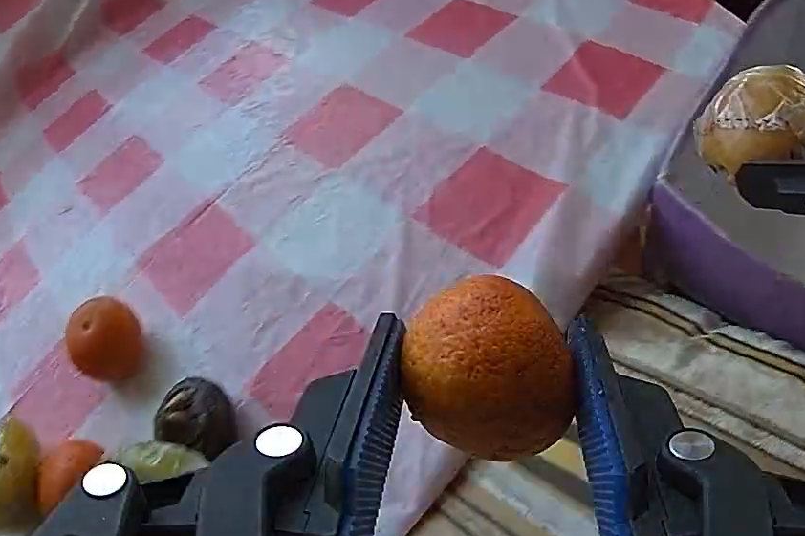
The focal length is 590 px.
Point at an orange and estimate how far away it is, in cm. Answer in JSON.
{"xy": [489, 367], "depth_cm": 10.2}
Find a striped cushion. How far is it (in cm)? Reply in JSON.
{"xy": [774, 415], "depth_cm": 18.9}
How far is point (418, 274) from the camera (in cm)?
26.3
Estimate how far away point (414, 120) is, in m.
0.331
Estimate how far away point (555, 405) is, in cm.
10.3
